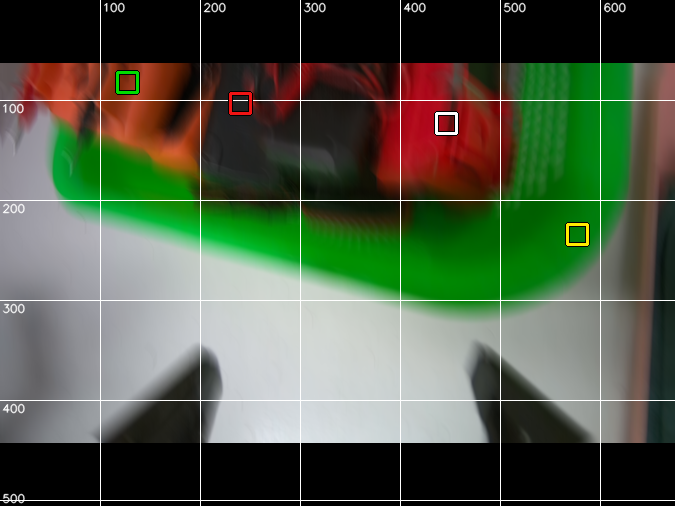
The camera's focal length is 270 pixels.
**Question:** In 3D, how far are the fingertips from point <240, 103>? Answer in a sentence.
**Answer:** The straight-line distance between the gripper tips and point <240, 103> is 16.8 centimeters.

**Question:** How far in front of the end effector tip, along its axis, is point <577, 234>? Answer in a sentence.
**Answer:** In the pointing direction, the distance still to close between the jaws and point <577, 234> is 2.8 centimeters.

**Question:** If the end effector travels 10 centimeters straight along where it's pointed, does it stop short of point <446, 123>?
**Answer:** no

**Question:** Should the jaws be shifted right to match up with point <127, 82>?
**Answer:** no

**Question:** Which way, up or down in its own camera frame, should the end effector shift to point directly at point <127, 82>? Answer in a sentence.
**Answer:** To point right at point <127, 82>, the image-frame shift for the gripper is up.

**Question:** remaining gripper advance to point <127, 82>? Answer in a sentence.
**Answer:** The remaining forward travel before the fingers are even with point <127, 82> is 11.7 centimeters.

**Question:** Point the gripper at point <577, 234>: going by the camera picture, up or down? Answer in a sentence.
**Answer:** Per the wrist feed, pointing the jaws at point <577, 234> needs a move up.

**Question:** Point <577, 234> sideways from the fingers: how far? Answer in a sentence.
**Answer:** The sideways correction needed to align the end effector with point <577, 234> is 9.2 centimeters to the right.

